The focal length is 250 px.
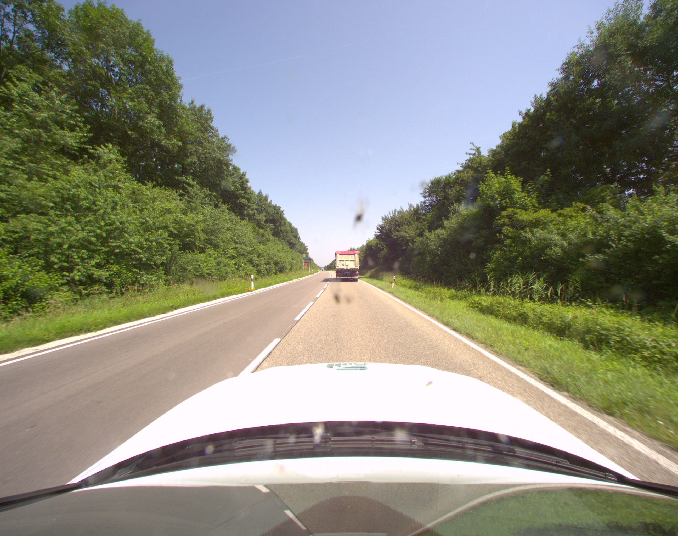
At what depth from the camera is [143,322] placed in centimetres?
730

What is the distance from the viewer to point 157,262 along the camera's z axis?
13108 millimetres

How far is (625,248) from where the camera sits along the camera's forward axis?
23.0 feet

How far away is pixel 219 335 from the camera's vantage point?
5.86m

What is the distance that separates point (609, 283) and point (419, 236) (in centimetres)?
1984

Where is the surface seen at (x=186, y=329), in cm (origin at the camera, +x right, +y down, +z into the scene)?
(-400, 156, 644)

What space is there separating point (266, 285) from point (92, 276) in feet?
36.7

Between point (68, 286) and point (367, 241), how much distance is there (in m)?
45.1

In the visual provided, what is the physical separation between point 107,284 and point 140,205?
5.46 metres

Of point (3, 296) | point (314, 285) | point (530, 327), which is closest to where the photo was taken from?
point (530, 327)

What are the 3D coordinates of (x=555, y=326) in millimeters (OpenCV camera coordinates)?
(4880, 1365, 5840)

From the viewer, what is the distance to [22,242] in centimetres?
983

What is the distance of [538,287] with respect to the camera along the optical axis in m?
9.75

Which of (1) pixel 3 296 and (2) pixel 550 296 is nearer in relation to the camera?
(1) pixel 3 296

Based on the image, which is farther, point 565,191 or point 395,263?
point 395,263

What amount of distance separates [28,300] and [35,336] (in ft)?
15.7

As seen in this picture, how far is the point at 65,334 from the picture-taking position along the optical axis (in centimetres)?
577

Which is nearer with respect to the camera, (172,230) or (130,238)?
(130,238)

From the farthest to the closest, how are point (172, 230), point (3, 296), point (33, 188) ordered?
point (172, 230), point (33, 188), point (3, 296)

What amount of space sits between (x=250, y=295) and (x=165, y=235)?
5.03m

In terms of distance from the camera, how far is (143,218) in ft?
41.7

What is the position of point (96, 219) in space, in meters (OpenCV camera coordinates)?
(-9.99, -1.87, 10.25)

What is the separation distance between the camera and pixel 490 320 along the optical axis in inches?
279
